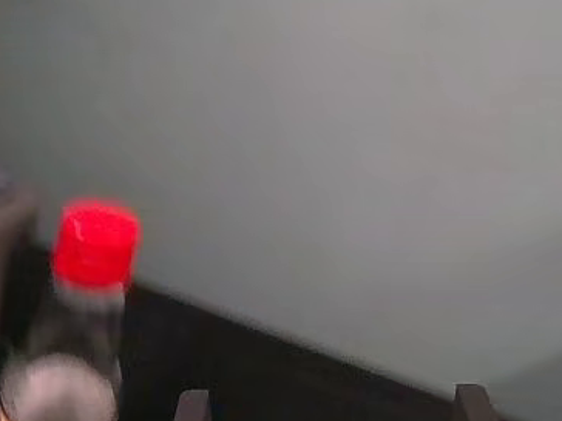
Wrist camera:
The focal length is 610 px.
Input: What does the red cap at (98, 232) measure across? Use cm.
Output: Approx. 2.7 centimeters.
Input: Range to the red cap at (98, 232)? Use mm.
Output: Approx. 221 millimeters.
